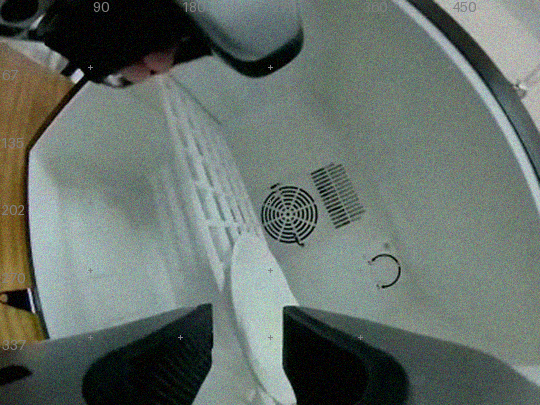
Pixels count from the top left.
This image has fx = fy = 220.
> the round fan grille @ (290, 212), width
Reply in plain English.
The estimated width of the round fan grille @ (290, 212) is 8.3cm.
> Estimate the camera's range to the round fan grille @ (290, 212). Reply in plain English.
The estimated depth of the round fan grille @ (290, 212) from the camera is 30.8cm.
